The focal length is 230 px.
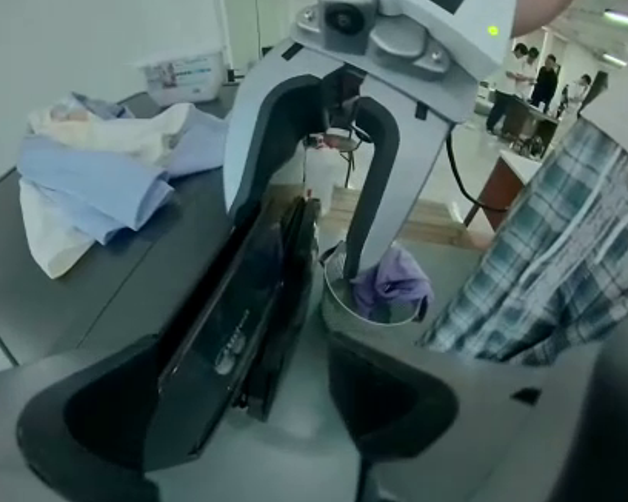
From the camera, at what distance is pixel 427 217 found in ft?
4.760

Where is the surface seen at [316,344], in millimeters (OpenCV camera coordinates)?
(20, 379, 951)

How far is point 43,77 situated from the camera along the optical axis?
11.11 inches

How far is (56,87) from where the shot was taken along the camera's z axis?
0.341 metres

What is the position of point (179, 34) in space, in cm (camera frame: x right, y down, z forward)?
(-71.1, -130.2, 86.6)

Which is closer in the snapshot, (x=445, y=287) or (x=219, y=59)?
(x=219, y=59)

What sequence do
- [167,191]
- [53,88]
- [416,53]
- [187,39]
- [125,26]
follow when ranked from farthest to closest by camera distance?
1. [187,39]
2. [125,26]
3. [53,88]
4. [167,191]
5. [416,53]

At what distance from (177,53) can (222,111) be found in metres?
0.143

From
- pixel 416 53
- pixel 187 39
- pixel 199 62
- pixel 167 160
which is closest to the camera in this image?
pixel 416 53

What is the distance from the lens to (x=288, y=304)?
1.034 feet

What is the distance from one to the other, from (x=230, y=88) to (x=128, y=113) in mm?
230

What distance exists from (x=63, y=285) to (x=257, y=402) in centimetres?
36.7

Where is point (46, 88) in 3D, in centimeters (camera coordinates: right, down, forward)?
(-83.5, -53.1, 31.1)

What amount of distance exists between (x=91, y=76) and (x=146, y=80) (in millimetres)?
688

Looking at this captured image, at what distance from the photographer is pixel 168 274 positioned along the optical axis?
0.409ft

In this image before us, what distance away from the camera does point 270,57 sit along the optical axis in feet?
0.381

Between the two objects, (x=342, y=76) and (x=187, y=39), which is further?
(x=187, y=39)

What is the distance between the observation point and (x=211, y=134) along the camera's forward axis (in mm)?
214

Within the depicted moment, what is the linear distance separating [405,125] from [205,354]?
181 mm

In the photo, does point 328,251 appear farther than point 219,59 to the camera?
Yes

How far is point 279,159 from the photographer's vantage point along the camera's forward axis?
14.6 centimetres

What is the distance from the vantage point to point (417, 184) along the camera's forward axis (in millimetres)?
125

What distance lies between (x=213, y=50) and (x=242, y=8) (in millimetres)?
2890
